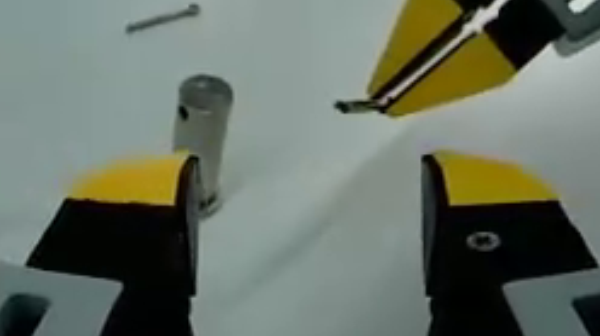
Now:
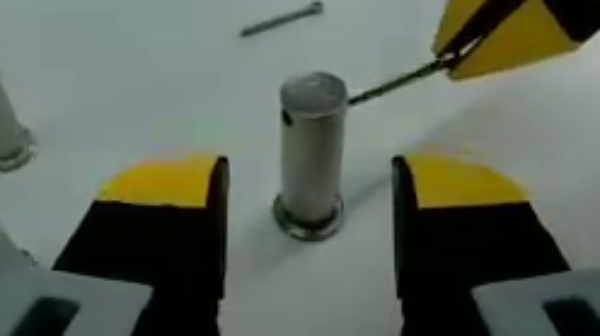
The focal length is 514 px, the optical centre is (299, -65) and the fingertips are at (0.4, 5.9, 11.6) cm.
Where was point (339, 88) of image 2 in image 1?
[225, 88]
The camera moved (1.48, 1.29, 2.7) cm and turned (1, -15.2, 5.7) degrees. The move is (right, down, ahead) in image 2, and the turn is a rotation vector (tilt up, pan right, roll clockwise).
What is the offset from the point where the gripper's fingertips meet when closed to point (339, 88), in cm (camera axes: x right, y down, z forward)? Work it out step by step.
Same point in image 1: (225, 88)
Lens distortion: too large to triangulate
Estimated depth ≈ 14.4 cm
Right of the camera = (x - centre x) · depth / focal length = (339 - 299) · 14.4 / 514 = 1.1 cm
Down from the camera = (y - centre y) · depth / focal length = (88 - (-65)) · 14.4 / 514 = 4.3 cm
From the fingertips = (right, down, depth) - fingertips = (1.1, 4.3, 14.4) - (0.4, 5.9, 11.6) = (0.7, -1.6, 2.8) cm
Between the fingers? no
